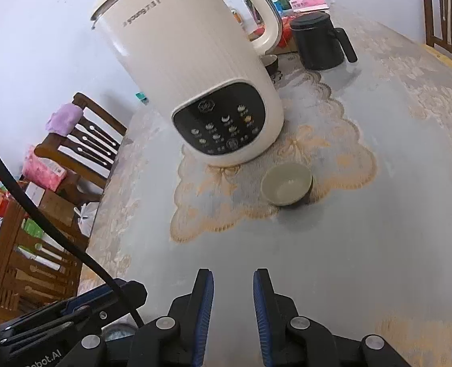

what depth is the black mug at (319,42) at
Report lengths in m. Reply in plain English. From the viewpoint of this photo, the black mug at (319,42) is 0.382 m away.
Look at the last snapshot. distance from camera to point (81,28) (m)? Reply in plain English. The estimated depth of point (81,28) from the camera is 0.927 m.
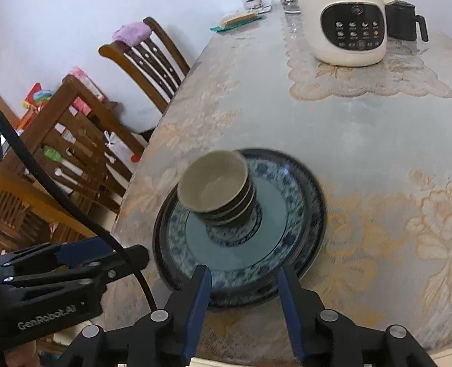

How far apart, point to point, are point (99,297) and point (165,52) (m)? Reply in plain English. Straight-line distance, point (99,297) to point (165,52): 1.234 m.
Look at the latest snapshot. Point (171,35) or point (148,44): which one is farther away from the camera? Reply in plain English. Given point (171,35) and point (148,44), the farther one from the lens is point (171,35).
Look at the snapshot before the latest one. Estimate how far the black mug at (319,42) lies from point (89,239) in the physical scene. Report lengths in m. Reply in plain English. Straight-line distance, point (89,239) to the black mug at (319,42): 0.615 m.
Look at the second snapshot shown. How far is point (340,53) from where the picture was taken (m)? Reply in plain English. The z-distance from the camera to point (340,53) is 0.323 m.
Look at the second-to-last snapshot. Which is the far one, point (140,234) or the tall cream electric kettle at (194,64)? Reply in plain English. Comparing point (140,234) with the tall cream electric kettle at (194,64), the object at greater depth is point (140,234).
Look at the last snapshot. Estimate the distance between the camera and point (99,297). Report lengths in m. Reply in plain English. The depth at point (99,297) is 0.098 m.
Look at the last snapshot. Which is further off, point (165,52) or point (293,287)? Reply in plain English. Of point (165,52) and point (293,287), the more remote from the camera is point (165,52).
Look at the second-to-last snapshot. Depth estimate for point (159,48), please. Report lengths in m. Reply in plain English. The z-distance from the camera to point (159,48) is 0.232 m.
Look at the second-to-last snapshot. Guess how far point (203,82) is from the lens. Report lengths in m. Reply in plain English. Point (203,82) has a depth from the camera of 0.257 m.
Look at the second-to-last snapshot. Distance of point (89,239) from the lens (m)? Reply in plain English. The picture puts point (89,239) at a depth of 0.477 m.
